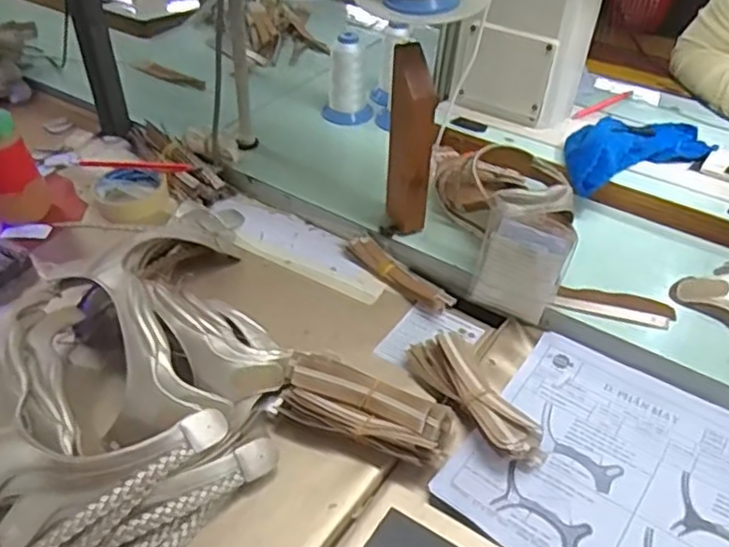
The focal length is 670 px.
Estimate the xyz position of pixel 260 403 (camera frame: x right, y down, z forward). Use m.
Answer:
(-0.088, 0.110, 0.573)

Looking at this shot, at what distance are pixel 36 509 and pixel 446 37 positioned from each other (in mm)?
704

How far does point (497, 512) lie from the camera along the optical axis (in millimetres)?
519

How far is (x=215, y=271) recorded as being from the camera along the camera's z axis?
0.709 metres

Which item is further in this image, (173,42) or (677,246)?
(173,42)

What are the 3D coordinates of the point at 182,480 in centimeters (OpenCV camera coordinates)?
(-13.5, 15.4, 50.1)

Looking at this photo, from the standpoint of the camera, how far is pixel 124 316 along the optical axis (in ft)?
1.884

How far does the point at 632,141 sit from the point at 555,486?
451mm

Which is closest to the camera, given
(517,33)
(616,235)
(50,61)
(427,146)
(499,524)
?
(499,524)

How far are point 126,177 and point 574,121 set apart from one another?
57.2 cm

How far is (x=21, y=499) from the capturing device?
0.487 metres

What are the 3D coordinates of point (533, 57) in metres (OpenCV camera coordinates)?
(0.205, -0.262, 0.818)

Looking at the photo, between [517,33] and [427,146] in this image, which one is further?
[517,33]

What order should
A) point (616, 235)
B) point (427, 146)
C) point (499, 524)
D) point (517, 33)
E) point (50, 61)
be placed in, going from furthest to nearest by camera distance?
point (50, 61), point (517, 33), point (616, 235), point (427, 146), point (499, 524)

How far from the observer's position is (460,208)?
72.5 cm

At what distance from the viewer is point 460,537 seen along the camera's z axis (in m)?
0.506

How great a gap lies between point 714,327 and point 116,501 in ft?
1.736

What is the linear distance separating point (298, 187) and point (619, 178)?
0.372m

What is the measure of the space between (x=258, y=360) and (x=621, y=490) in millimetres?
315

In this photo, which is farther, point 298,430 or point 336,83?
point 336,83

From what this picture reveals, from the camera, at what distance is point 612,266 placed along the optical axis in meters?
0.694

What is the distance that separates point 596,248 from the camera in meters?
0.717

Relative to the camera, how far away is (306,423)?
551mm
